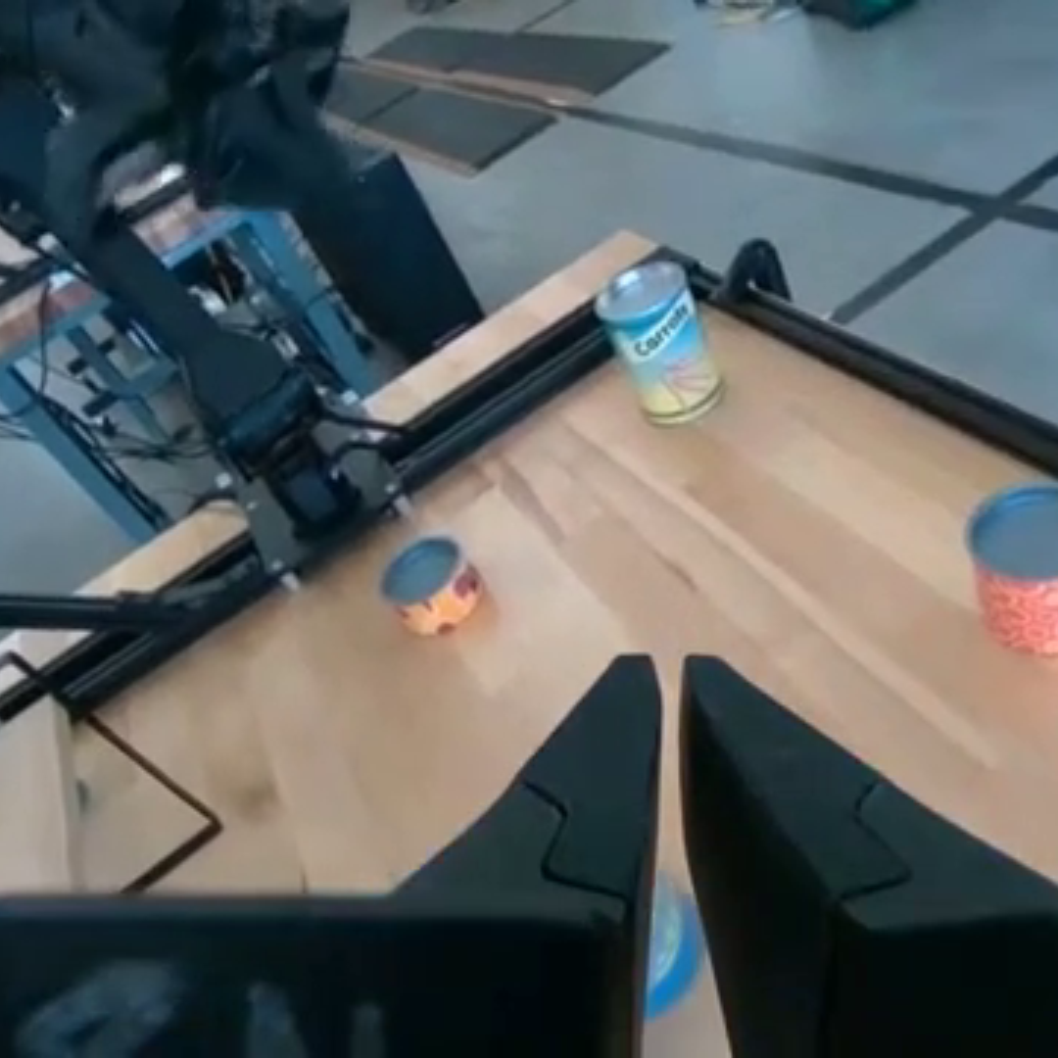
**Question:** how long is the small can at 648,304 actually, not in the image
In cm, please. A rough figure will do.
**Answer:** 12 centimeters

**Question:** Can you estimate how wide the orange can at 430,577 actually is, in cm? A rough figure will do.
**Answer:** 6 centimeters

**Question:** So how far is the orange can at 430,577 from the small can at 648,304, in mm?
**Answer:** 242 millimeters

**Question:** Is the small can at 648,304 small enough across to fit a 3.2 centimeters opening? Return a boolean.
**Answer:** false

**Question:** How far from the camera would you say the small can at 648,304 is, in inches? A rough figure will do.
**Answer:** 26 inches

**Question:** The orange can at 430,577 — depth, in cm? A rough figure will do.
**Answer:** 64 centimeters

